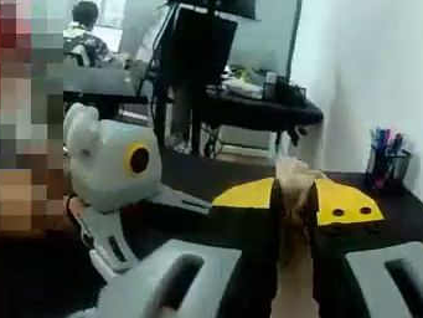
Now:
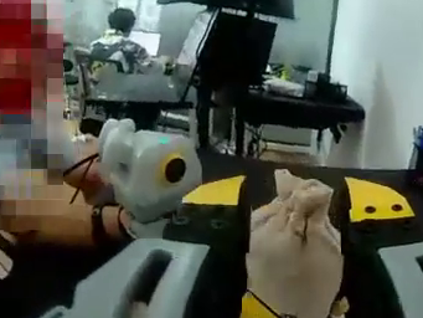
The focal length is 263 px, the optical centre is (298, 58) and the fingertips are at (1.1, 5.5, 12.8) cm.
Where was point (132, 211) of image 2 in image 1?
[87, 200]
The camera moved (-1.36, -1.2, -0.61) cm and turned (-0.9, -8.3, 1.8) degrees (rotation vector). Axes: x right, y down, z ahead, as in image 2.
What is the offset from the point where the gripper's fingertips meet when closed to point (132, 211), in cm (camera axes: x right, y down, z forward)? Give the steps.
Same point in image 1: (87, 200)
Lens distortion: too large to triangulate
Depth by eye: about 14.7 cm
Right of the camera: about -12.9 cm
Down from the camera: about 11.9 cm
From the fingertips = (right, down, depth) - fingertips = (-12.9, 11.9, 14.7) - (1.1, 5.5, 12.8) = (-14.0, 6.4, 1.9) cm
If I closed now, would that point be between the fingertips? no
